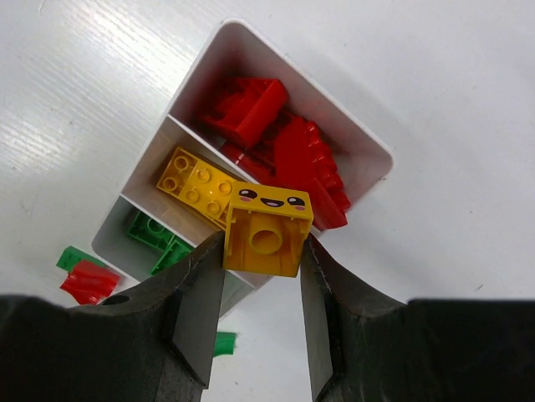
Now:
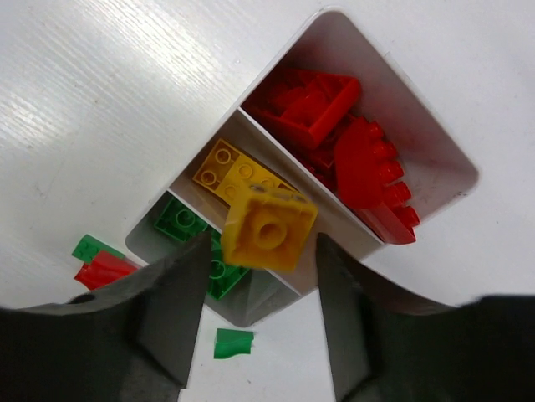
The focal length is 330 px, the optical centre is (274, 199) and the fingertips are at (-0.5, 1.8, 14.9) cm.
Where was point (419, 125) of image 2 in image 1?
[336, 118]
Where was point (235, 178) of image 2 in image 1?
[194, 183]
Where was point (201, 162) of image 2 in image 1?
[163, 170]
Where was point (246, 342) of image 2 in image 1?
[227, 343]
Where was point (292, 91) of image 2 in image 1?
[232, 97]
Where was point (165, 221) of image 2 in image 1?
[140, 228]
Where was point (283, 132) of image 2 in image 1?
[219, 134]
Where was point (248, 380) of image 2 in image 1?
[235, 382]
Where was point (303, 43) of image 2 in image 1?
[226, 53]
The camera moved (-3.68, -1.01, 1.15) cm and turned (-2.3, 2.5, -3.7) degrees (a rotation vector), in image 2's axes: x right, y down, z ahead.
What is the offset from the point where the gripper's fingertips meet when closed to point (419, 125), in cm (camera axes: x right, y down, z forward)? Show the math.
In image 1: (336, 118)
Lens distortion: small
Without the rotation = (336, 118) rotated by (2.3, -2.5, 3.7) degrees = (327, 108)
Disparity in x = 327 - 419 = -92 px
Pixels from centre = 327 - 274 = 53 px
Depth = (focal length * move right - pixels from centre * move ahead) / disparity = (330 * (-3.68) - 53 * 1.15) / (-92) = (-1214.4 - 60.95) / (-92) = -1275.35 / (-92) = 13.9 cm
Right of the camera = (x - centre x) * depth / focal length = (419 - 274) * 13.9 / 330 = 6.1 cm
Down from the camera = (y - centre y) * depth / focal length = (125 - 199) * 13.9 / 330 = -3.1 cm
From the fingertips = (right, down, depth) - fingertips = (6.1, -3.1, 13.9) - (-0.5, 1.8, 14.9) = (6.6, -4.9, -1.0) cm
Between the fingers? no
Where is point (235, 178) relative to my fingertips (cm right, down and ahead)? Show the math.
In image 1: (194, 183)
Lens distortion: small
Without the rotation = (194, 183) rotated by (2.3, -2.5, 3.7) degrees = (180, 164)
Disparity in x = 180 - 235 = -55 px
Pixels from centre = 180 - 274 = -94 px
Depth = (focal length * move right - pixels from centre * move ahead) / disparity = (330 * (-3.68) - (-94) * 1.15) / (-55) = (-1214.4 - (-108.1)) / (-55) = -1106.3 / (-55) = 20.1 cm
Right of the camera = (x - centre x) * depth / focal length = (235 - 274) * 20.1 / 330 = -2.4 cm
Down from the camera = (y - centre y) * depth / focal length = (178 - 199) * 20.1 / 330 = -1.3 cm
From the fingertips = (right, down, depth) - fingertips = (-2.4, -1.3, 20.1) - (-0.5, 1.8, 14.9) = (-1.9, -3.1, 5.2) cm
Between the fingers? no
